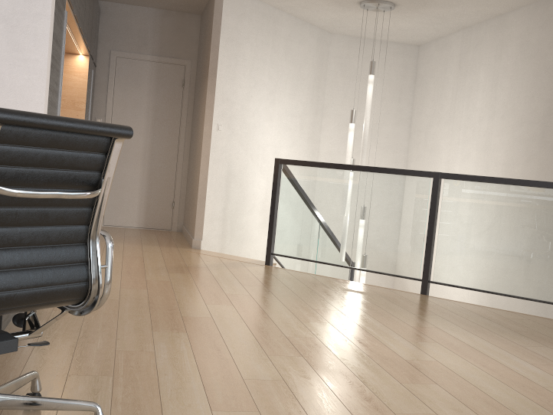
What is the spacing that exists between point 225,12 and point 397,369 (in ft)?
15.4

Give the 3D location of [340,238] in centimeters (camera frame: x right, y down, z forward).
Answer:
(56, 27, 595)

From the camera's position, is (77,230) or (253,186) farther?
(253,186)

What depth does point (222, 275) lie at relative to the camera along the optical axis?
5541 millimetres

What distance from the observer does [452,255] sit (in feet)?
17.7

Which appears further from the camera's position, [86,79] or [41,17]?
[86,79]

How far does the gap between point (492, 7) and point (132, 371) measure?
547 centimetres

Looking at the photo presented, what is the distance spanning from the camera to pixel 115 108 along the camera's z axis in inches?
325

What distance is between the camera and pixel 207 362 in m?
3.09

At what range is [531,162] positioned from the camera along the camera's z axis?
6279 mm

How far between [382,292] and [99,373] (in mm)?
3059

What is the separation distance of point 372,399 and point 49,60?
100 inches

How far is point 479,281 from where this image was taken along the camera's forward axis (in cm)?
529

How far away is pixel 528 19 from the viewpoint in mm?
6516

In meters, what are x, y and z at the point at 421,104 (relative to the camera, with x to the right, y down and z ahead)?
(1.88, -1.33, 8.79)

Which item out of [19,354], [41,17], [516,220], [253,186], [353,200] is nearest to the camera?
[19,354]

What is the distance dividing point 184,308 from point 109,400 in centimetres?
166

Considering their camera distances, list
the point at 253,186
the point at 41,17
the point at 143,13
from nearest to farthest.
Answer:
1. the point at 41,17
2. the point at 253,186
3. the point at 143,13

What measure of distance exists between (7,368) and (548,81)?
5.21 meters

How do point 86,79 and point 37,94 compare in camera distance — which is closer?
point 37,94

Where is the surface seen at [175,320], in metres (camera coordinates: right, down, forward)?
(-0.57, 0.64, 3.84)

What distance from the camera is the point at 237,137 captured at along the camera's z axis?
7.32 meters

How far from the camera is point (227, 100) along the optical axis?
711 centimetres
